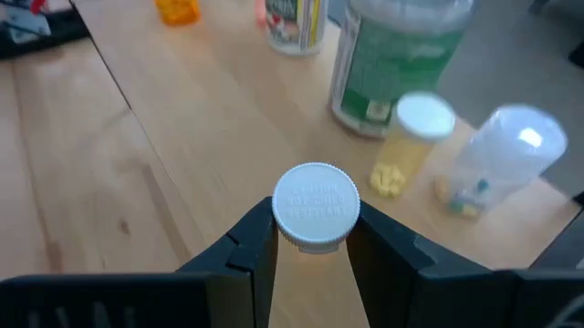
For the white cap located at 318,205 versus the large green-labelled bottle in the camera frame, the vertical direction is down.
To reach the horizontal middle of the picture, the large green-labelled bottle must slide left.
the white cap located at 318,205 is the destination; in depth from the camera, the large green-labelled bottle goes closer
